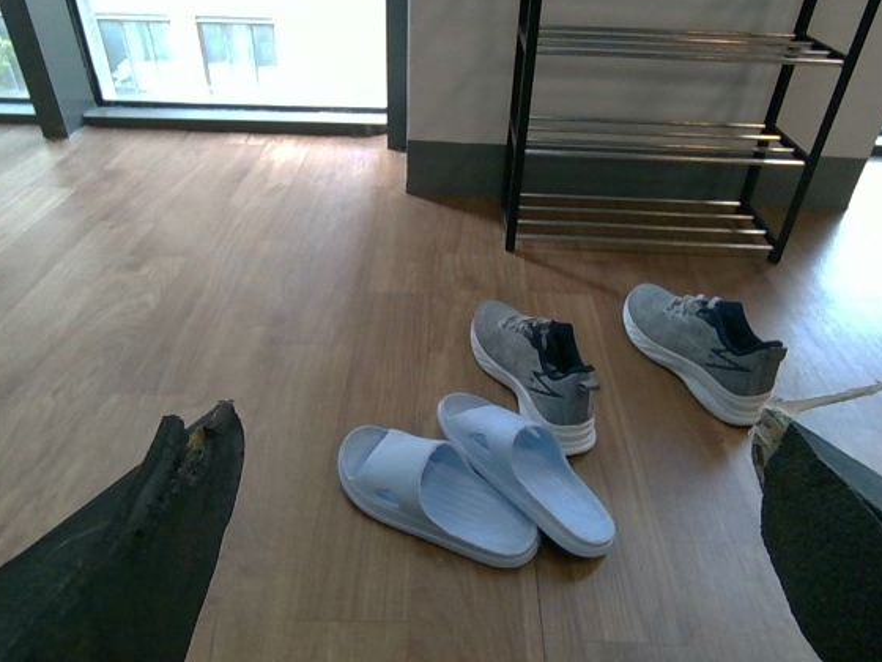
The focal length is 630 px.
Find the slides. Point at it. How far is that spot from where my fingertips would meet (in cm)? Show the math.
Where the fingertips would meet: at (490, 425), depth ≈ 10.2 cm
Slides: at (522, 468), depth ≈ 66.8 cm
Forward = object depth - fingertip depth = 66.8 - 10.2 = 56.6 cm
Right of the fingertips ≈ 8.3 cm
Down from the fingertips ≈ 16.6 cm
Total distance = √(forward² + right² + down²) = √(56.6² + 8.3² + 16.6²) = 59.6 cm
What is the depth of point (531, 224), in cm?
121.4
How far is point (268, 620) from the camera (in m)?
0.584
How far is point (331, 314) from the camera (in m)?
0.967
